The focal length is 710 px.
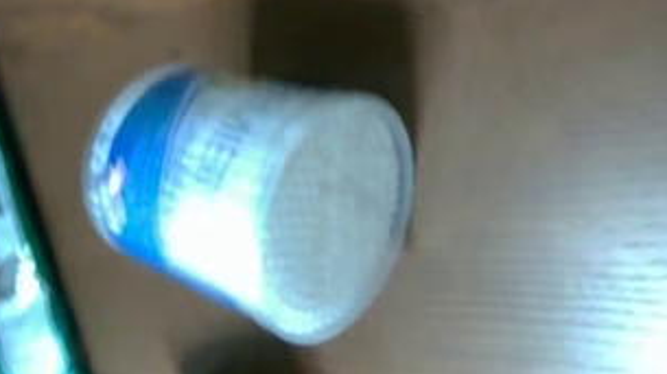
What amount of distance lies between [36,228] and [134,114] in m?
0.216

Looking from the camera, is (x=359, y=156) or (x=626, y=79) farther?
(x=359, y=156)

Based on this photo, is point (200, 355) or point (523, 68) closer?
point (523, 68)

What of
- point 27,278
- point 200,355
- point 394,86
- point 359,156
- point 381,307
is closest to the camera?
point 359,156

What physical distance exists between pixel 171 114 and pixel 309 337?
83 millimetres

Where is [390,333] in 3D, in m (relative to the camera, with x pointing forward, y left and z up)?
(0.282, -0.023, -0.058)

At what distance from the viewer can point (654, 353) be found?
21.6cm

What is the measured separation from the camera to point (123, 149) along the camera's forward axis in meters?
0.237

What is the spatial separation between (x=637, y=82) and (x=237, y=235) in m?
0.125

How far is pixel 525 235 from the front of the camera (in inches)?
9.25

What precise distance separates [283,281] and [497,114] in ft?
0.288

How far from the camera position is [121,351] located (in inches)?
15.95

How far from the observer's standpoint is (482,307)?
253mm

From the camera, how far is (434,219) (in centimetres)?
25.6

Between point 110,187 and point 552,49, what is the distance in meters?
0.148

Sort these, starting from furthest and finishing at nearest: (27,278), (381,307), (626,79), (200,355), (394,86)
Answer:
(27,278), (200,355), (381,307), (394,86), (626,79)

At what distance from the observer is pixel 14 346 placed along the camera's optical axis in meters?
0.440

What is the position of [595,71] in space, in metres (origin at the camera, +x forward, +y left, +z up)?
(0.207, -0.079, 0.035)

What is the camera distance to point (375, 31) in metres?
0.252

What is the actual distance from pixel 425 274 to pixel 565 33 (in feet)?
0.338

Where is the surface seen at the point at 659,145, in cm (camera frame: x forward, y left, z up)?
(20.0, -9.6, 1.2)

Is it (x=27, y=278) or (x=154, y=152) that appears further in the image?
(x=27, y=278)

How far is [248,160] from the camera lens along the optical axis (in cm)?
20.7
